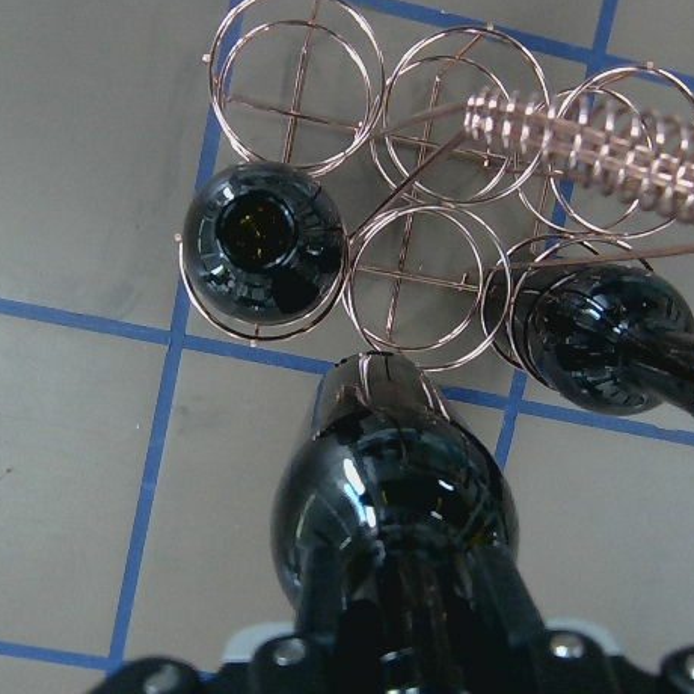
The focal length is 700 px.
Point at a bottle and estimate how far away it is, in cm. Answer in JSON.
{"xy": [276, 279], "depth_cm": 28.9}
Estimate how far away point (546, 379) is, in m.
0.353
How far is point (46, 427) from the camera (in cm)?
46.7
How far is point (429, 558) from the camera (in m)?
0.159
